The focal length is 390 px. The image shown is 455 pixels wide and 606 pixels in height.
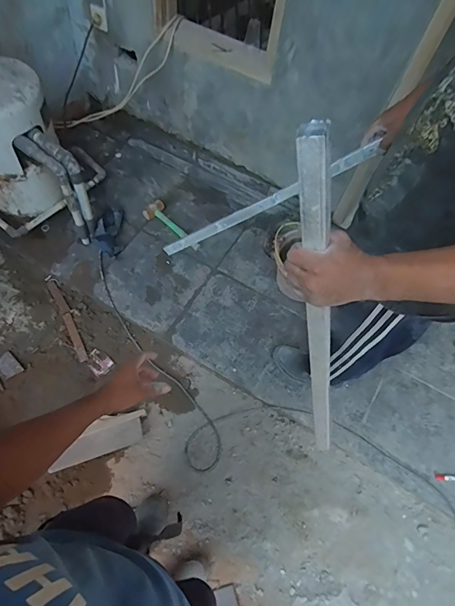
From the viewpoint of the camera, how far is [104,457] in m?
1.354

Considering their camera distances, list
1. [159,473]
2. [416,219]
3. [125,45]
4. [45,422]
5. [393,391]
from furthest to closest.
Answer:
[125,45]
[393,391]
[159,473]
[416,219]
[45,422]

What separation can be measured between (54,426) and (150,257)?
4.156 ft

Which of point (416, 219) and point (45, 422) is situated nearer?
point (45, 422)

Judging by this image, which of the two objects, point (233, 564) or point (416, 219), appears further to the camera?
point (233, 564)

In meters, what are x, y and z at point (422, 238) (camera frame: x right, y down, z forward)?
(0.315, -0.102, 0.674)

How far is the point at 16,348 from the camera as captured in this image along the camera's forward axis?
150.7 cm

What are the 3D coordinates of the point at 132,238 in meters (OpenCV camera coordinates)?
(-0.437, -0.284, 1.741)

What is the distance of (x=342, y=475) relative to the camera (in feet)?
4.479

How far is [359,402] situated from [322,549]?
20.82 inches

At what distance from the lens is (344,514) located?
134.5 cm

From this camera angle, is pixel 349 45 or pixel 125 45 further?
pixel 125 45

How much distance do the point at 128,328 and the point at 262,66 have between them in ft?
3.655

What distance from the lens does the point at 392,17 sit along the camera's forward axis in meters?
1.196

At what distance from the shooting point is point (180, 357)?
153.1cm

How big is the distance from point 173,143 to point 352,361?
4.772ft

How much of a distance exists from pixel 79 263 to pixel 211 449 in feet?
3.172

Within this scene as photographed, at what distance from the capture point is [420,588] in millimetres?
1276

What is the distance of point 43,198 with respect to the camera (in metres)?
1.617

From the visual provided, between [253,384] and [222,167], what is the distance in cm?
107.5

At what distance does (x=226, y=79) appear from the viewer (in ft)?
5.332

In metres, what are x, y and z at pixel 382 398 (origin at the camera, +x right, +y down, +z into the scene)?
(0.577, 0.370, 1.497)

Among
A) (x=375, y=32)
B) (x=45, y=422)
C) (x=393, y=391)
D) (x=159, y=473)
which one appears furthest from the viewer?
(x=393, y=391)
